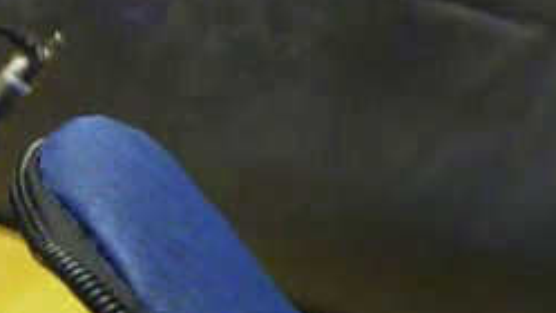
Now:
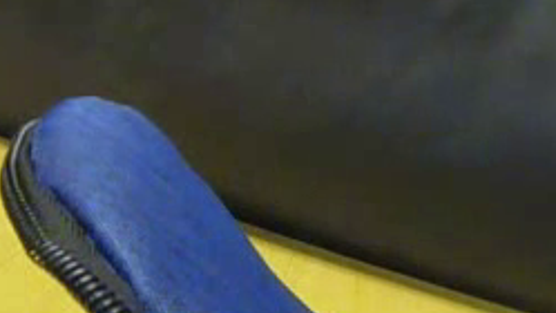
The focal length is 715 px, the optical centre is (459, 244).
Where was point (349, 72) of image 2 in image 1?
[374, 158]
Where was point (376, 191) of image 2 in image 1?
[415, 279]
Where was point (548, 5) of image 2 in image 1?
out of view
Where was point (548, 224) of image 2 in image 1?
out of view
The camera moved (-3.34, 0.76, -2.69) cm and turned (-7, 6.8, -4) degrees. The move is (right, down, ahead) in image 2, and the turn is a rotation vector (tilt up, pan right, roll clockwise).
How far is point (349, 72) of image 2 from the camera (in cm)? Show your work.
Same point in image 1: (374, 158)
Lens distortion: too large to triangulate
Depth by eye ≈ 54.0 cm
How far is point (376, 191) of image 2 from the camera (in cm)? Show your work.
Same point in image 1: (415, 279)
Lens distortion: too large to triangulate
Depth by eye ≈ 59.5 cm
